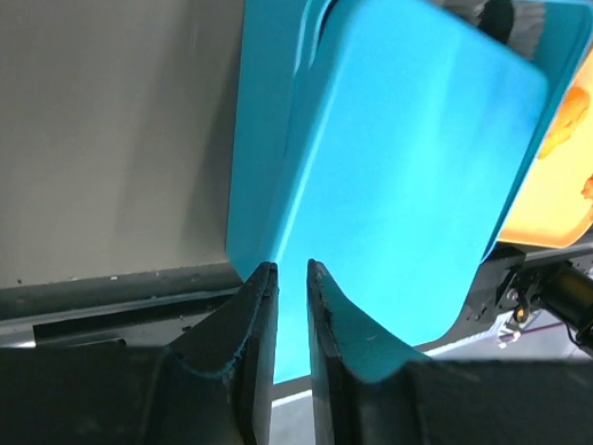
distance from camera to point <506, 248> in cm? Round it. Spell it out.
fifty centimetres
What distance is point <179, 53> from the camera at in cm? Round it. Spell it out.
twenty centimetres
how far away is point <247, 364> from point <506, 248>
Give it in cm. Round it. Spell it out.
forty-nine centimetres
